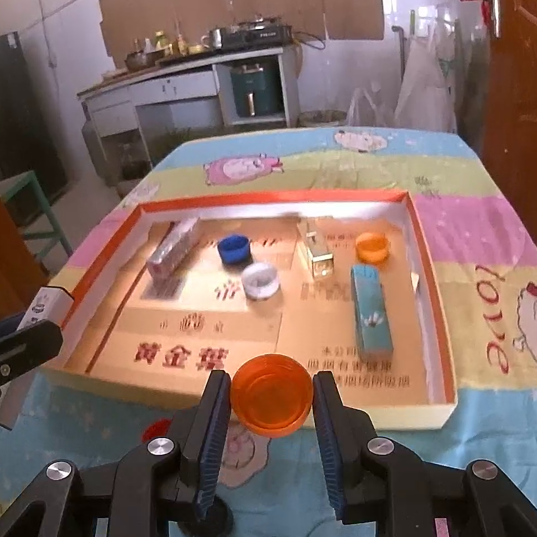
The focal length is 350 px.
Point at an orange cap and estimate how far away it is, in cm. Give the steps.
Pixel: (272, 393)
Endpoints: (271, 353), (271, 437)
Apparent size = 437 - 353 = 84 px
Actual size ≈ 3.1 cm
Depth = focal length * actual size / apparent size = 350 * 3.1 / 84 = 12.9 cm
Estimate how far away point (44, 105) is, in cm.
200.6
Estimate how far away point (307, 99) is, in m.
1.787
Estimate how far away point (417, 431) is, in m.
0.180
